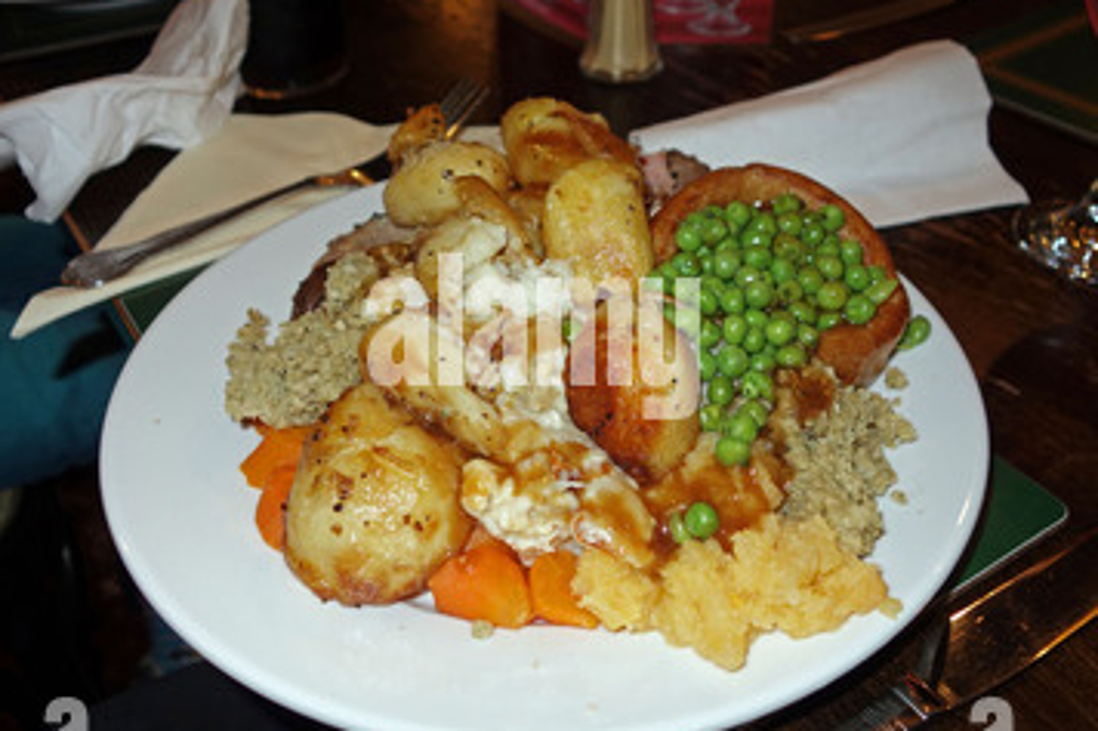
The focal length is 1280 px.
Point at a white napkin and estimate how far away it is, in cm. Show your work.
Location: (868, 134)
Edge pixels: (633, 134), (988, 143)
Span in the image = √((988 − 633)² + (143 − 134)²) = 355 px
Physical span ≈ 15.2 cm
Depth = focal length × physical span / span in the image = 1280 × 15.2 / 355 = 54.8 cm
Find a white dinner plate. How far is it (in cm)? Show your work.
Location: (442, 652)
Edge pixels: (109, 510), (905, 621)
Span in the image = √((905 − 109)² + (621 − 510)²) = 804 px
Physical span ≈ 22.0 cm
Depth = focal length × physical span / span in the image = 1280 × 22.0 / 804 = 35.0 cm
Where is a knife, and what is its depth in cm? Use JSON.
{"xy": [923, 1], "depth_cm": 68.9}
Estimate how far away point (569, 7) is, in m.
0.691
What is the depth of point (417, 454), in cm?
37.4
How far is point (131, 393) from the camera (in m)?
0.407
